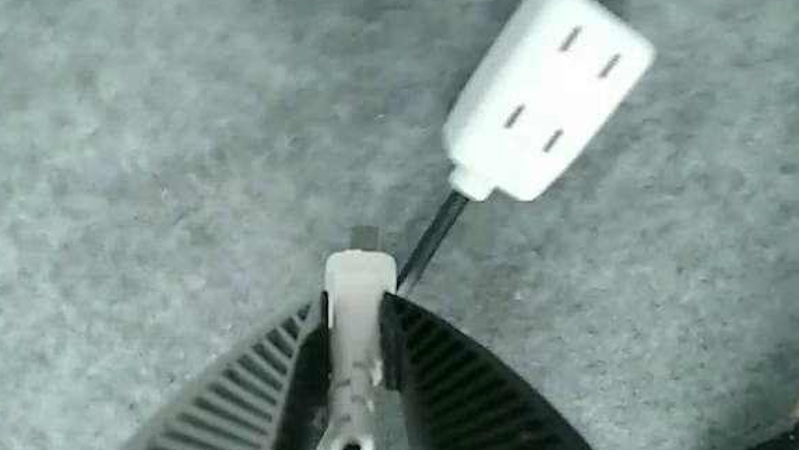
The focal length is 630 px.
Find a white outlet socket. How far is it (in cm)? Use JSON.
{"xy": [549, 90], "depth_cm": 15.3}
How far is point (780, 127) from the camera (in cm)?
18.3
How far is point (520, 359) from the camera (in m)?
0.221
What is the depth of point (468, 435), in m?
0.087
